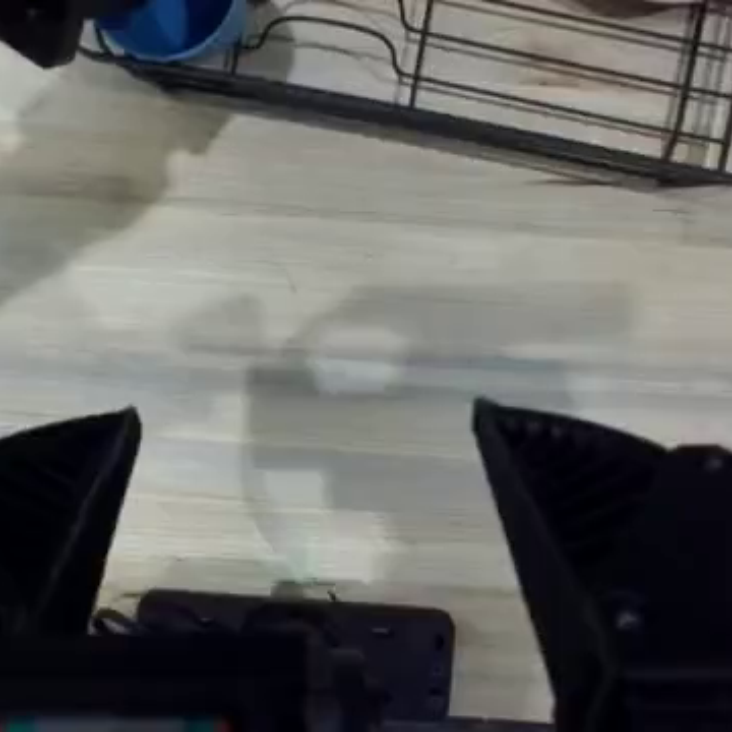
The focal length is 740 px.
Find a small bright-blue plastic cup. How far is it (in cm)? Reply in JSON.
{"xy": [171, 29], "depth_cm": 39.6}
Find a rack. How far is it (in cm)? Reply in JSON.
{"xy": [655, 98], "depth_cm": 45.9}
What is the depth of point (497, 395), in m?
0.471
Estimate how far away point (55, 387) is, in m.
0.473
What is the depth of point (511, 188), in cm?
46.5
